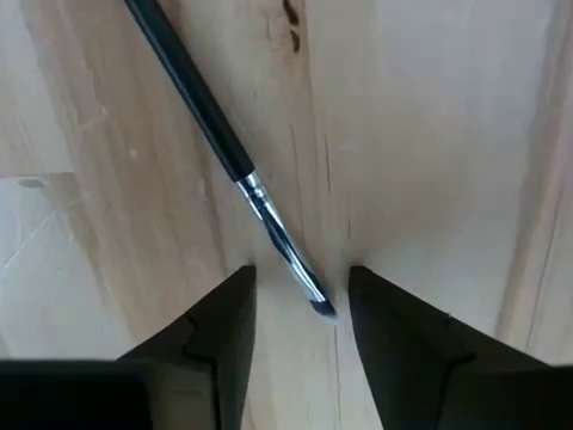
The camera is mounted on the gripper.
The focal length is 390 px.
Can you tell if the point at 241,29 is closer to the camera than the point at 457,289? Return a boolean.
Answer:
True
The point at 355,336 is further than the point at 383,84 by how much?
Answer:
27 mm
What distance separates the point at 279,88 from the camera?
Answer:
80 mm
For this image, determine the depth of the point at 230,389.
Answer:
69 mm
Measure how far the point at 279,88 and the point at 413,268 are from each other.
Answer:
56 mm
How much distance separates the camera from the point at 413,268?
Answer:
100 mm
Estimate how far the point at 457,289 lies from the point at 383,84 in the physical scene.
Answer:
57 mm
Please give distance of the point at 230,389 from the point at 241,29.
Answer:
68 mm
